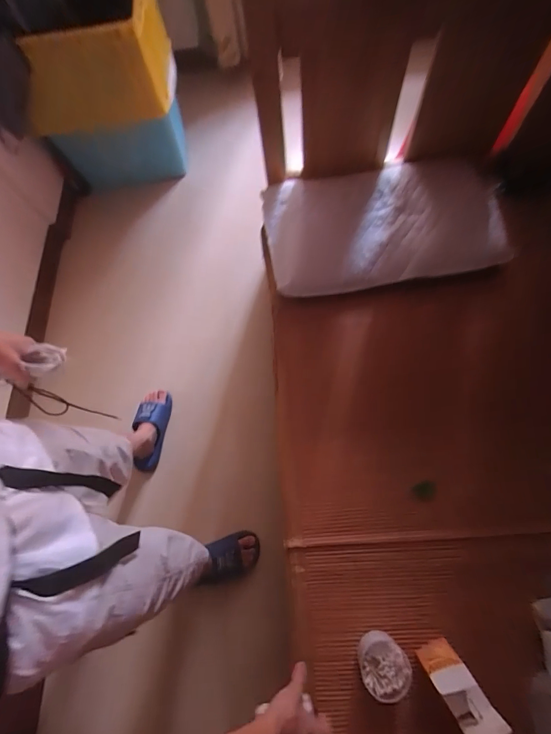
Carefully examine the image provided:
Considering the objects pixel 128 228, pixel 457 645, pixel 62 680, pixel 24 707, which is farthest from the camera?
pixel 128 228

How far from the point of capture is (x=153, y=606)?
55.8cm

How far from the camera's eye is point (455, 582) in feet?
2.601

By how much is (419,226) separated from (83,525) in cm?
107.2

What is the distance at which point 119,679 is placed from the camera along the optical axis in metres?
0.928

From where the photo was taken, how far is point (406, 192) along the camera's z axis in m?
1.038

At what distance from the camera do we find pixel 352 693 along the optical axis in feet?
2.412

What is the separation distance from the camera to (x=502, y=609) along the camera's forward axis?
30.09 inches

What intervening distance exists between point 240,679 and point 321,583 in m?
0.407

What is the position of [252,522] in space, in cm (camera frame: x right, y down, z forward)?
(-8.4, 55.4, 124.9)

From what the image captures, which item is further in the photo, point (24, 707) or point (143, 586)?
point (24, 707)

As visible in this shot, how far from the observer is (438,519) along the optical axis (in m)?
0.820

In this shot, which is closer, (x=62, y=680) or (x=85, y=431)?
(x=85, y=431)

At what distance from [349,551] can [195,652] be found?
0.566 m

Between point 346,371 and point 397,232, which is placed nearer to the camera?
point 397,232

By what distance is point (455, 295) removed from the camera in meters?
1.035

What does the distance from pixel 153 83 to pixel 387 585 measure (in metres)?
1.756

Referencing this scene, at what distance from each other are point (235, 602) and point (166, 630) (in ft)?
0.688

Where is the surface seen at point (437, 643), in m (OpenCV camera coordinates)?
(0.344, 0.587, 0.743)

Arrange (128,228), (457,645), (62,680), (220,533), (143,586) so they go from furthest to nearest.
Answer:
(128,228) → (220,533) → (62,680) → (457,645) → (143,586)

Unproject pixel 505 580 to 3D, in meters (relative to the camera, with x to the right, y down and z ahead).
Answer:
(0.510, 0.474, 0.777)

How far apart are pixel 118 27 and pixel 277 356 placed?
1099 mm

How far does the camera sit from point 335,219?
3.034 feet
